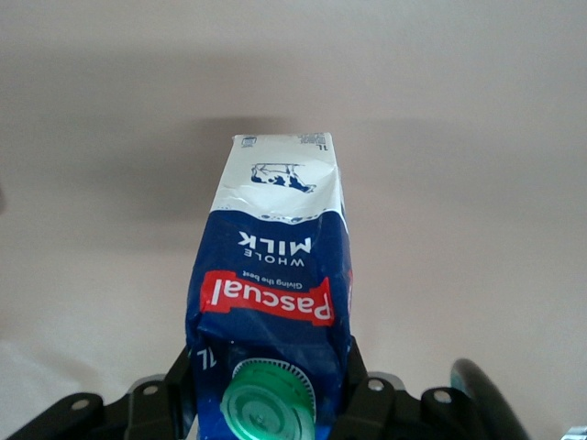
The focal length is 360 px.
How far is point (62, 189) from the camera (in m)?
0.45
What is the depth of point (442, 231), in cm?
49.3
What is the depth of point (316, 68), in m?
0.39
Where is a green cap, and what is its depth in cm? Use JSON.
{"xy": [268, 405], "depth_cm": 11.9}
